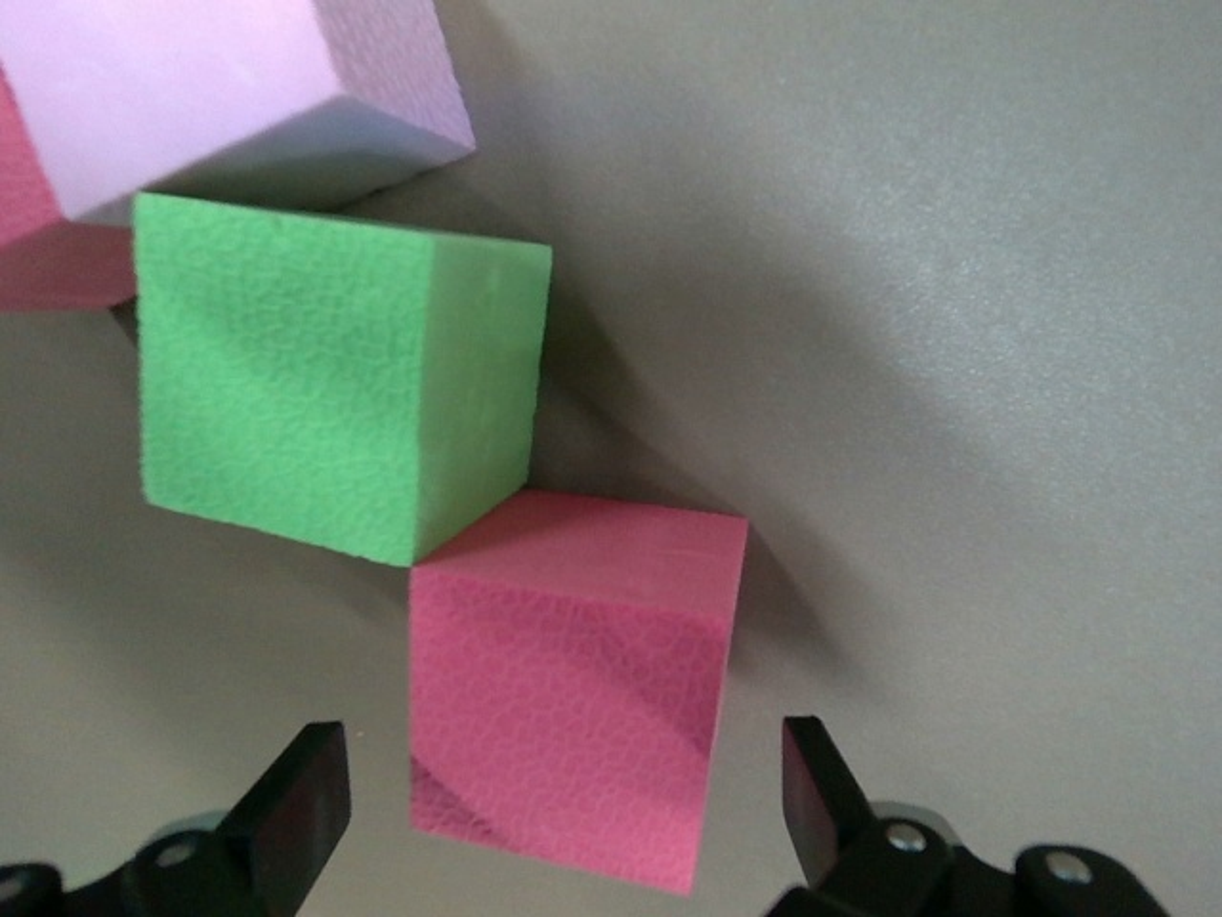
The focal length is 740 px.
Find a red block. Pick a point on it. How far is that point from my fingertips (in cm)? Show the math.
Where the fingertips would meet: at (566, 730), depth ≈ 16.4 cm
Red block: at (573, 688), depth ≈ 13.2 cm
Ahead = object depth - fingertip depth = 13.2 - 16.4 = -3.2 cm
Right of the fingertips ≈ 0.3 cm
Down from the fingertips ≈ -1.9 cm
Distance = √(ahead² + right² + down²) = √((-3.2)² + 0.3² + (-1.9)²) = 3.7 cm
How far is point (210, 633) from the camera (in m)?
0.227
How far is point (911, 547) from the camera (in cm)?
17.5
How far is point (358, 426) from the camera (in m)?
0.131
